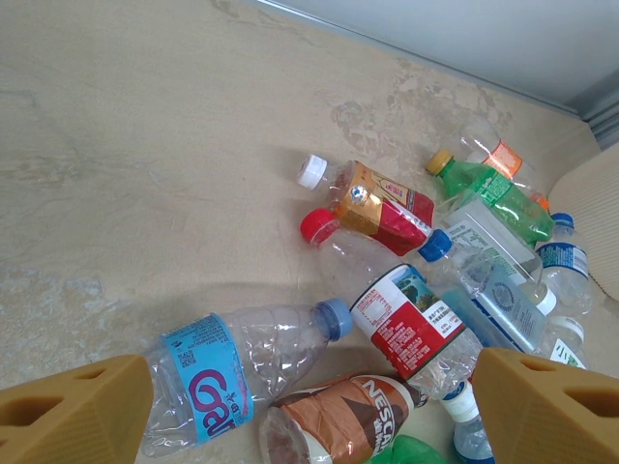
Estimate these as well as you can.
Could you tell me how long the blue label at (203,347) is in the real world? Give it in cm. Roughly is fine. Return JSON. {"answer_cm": 7}
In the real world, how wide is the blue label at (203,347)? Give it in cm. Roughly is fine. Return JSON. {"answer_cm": 3}
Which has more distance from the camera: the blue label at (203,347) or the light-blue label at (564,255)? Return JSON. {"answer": "light-blue label"}
